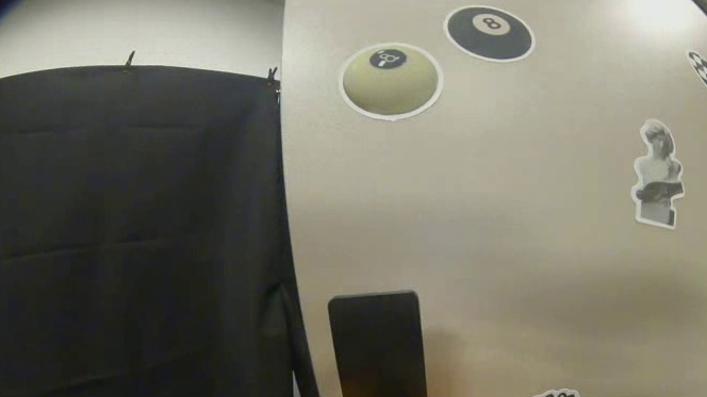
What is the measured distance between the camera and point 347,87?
6.89 inches

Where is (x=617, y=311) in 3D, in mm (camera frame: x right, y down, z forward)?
(122, 52, 114)

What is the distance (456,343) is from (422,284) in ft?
0.11

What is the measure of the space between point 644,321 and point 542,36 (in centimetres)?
18.2

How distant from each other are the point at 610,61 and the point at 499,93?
7.9 cm

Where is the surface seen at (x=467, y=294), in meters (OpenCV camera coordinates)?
(0.050, 0.046, 0.136)

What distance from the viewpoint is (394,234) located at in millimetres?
150

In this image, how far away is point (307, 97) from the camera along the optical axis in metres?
0.18

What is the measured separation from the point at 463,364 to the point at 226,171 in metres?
0.58

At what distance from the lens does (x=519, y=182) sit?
5.55 inches

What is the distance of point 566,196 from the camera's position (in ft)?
0.44

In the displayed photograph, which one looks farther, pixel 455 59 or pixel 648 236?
pixel 455 59

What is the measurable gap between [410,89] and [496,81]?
0.144 feet

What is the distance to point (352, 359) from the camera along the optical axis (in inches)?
4.02

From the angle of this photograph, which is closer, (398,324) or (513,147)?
(398,324)

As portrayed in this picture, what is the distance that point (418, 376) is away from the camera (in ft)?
0.32

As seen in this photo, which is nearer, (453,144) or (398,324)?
(398,324)

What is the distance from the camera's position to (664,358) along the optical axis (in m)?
0.10

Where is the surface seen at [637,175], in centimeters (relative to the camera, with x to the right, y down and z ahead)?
(13.5, -2.3, 12.4)

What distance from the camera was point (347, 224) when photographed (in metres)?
0.16

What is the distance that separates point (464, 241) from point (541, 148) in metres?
0.06
